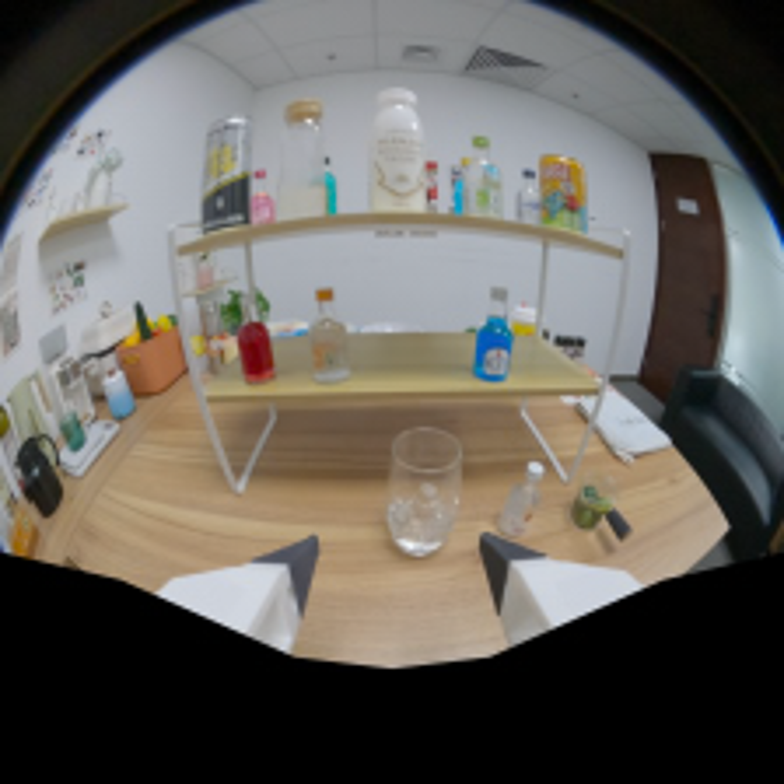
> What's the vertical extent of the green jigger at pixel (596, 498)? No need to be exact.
6cm
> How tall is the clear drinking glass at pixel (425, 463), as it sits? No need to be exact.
14cm
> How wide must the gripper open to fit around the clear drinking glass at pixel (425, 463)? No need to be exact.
6cm
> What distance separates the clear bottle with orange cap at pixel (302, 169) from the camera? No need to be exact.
21cm
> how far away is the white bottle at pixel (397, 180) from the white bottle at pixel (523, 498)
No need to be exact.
34cm
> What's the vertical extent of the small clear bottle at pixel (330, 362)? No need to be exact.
25cm
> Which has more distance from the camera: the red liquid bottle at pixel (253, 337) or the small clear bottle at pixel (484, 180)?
the red liquid bottle
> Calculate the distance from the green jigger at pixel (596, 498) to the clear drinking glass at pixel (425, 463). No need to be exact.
22cm
